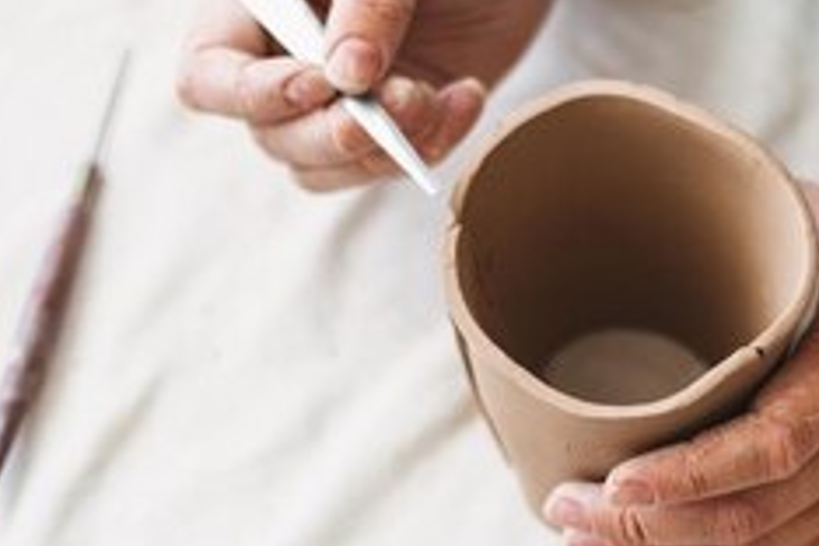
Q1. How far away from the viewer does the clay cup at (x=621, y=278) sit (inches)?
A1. ~33.6 in

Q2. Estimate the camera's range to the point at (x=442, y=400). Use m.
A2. ~0.880 m

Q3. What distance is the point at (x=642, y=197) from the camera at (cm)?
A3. ~81.1 cm

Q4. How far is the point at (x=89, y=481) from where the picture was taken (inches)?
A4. ~34.1 in

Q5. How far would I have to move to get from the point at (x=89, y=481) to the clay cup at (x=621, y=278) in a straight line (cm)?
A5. ~16.8 cm

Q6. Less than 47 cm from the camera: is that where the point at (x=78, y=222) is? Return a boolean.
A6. False

